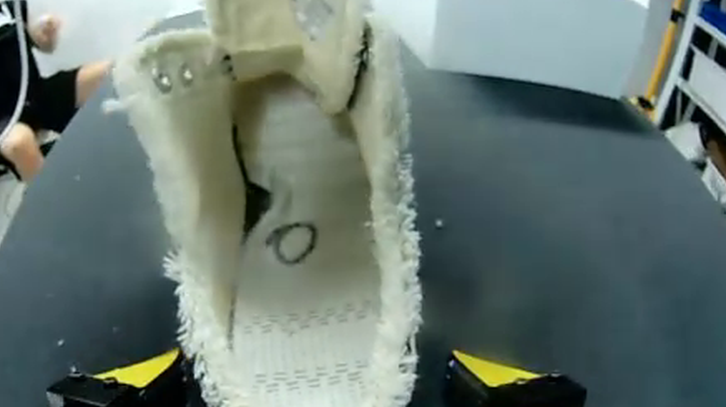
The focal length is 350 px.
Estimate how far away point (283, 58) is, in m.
0.17
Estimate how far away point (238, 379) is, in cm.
8.5
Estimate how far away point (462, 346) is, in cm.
13.4
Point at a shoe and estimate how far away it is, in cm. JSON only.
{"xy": [288, 210], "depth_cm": 17.0}
